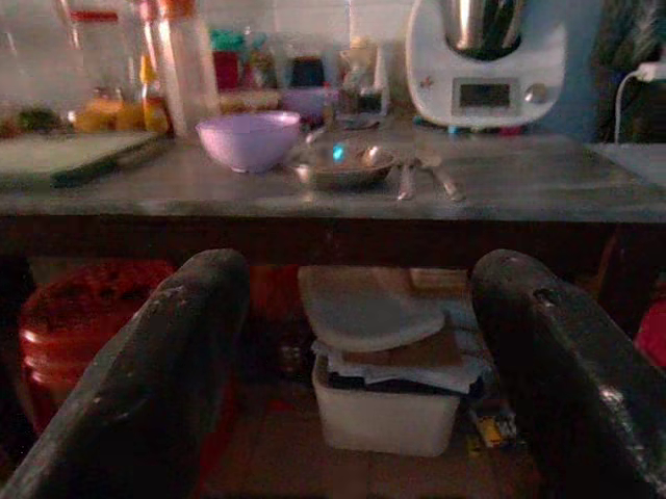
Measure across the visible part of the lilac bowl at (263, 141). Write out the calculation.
Actual size ≈ 12.9 cm
Edge pixels: (204, 147), (298, 139)
Size in pixels = √((298 − 204)² + (147 − 139)²) = 94 px
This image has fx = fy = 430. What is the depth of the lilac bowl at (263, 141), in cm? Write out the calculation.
Depth = focal length × actual size ÷ size in pixels = 430 × 12.9 ÷ 94 = 59.0 cm
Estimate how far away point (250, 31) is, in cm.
102.4
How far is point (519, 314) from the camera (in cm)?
8.0
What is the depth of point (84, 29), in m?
0.99
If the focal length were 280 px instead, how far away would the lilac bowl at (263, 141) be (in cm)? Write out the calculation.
Depth = focal length × actual size ÷ size in pixels = 280 × 12.9 ÷ 94 = 38.4 cm
